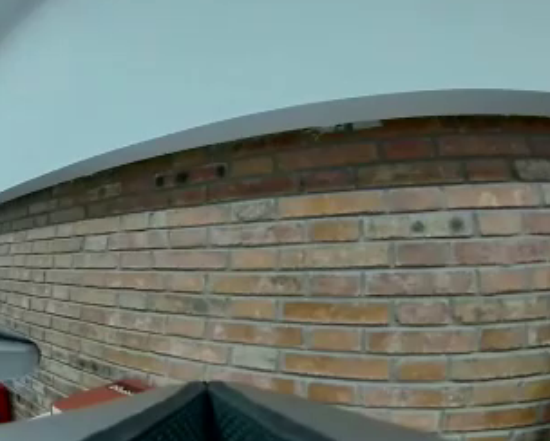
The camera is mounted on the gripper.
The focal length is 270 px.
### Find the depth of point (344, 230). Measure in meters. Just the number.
0.574

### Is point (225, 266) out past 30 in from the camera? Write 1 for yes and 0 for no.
0

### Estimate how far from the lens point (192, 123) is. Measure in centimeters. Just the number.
53.7

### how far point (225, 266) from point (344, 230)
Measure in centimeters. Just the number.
27.6

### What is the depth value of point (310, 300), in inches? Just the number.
22.2

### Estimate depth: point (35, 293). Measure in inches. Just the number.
30.0

